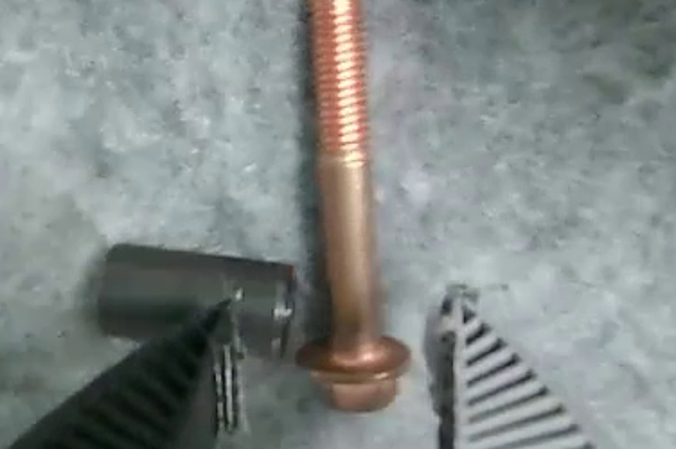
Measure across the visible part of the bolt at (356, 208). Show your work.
Actual size ≈ 7.0 cm
Edge pixels: (352, 410), (361, 15)
Size in pixels = √((361 − 352)² + (410 − 15)²) = 395 px
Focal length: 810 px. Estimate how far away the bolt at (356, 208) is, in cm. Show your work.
Depth = focal length × actual size ÷ size in pixels = 810 × 7.0 ÷ 395 = 14.4 cm
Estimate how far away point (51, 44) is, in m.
0.15
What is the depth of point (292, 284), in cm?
14.7
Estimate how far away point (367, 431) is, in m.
0.16
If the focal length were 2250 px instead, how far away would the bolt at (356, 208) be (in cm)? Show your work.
Depth = focal length × actual size ÷ size in pixels = 2250 × 7.0 ÷ 395 = 39.9 cm
